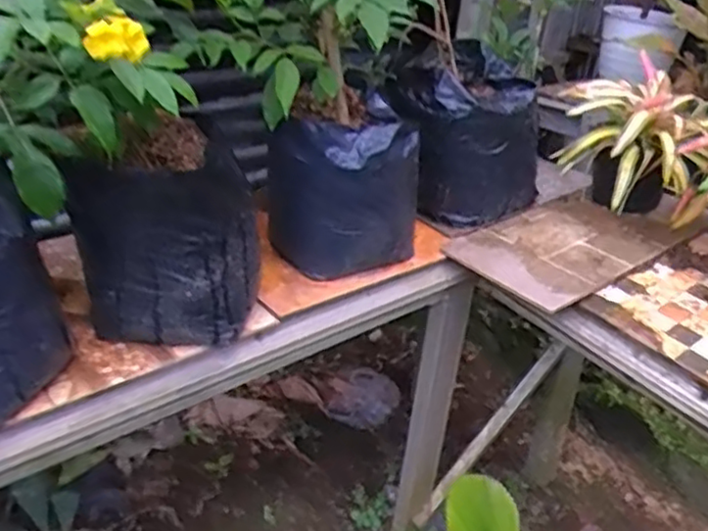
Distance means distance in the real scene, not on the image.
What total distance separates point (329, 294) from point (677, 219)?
1.853 feet

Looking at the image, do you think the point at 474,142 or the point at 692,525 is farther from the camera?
the point at 692,525

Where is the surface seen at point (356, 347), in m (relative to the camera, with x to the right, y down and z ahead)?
(0.010, 0.259, 2.161)

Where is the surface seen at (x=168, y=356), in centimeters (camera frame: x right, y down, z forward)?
(-22.7, 11.1, 84.8)

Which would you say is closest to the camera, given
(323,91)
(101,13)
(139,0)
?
(101,13)

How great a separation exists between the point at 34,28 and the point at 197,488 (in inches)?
51.57

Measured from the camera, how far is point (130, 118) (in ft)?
2.71

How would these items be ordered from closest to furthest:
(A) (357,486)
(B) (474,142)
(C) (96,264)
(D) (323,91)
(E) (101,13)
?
1. (E) (101,13)
2. (C) (96,264)
3. (D) (323,91)
4. (B) (474,142)
5. (A) (357,486)

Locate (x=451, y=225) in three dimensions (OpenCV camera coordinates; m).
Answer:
(0.174, -0.070, 1.203)

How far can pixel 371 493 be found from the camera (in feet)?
5.56

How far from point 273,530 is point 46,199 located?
1.12m

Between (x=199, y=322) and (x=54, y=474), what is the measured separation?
84.8 cm

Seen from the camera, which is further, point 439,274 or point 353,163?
point 439,274

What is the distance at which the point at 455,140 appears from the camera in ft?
3.73

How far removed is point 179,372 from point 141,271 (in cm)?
14.0

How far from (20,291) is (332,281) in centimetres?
42.7

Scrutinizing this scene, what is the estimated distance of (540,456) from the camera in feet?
5.76

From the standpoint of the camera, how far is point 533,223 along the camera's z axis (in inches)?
47.15

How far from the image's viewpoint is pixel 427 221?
1.21 meters

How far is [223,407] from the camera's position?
1815mm

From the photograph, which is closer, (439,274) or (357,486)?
(439,274)

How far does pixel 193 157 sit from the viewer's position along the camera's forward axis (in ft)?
2.99

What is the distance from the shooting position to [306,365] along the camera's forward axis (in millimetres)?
2035
